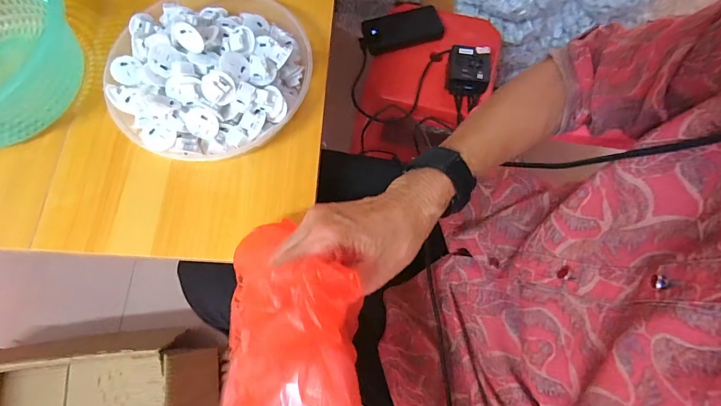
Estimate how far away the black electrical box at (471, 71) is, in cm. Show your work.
Opposite edges: (468, 46), (468, 96)
True size ≈ 9.5 cm
Size in the image = 96 - 46 = 50 px
Focal length ≈ 380 px
Depth = focal length · true size / size in the image = 380 · 9.5 / 50 = 72.2 cm
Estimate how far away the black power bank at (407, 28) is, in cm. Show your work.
Opposite edges: (359, 40), (441, 19)
True size ≈ 17.1 cm
Size in the image = √((441 - 359)² + (40 - 19)²) = 85 px
Depth = focal length · true size / size in the image = 380 · 17.1 / 85 = 76.4 cm
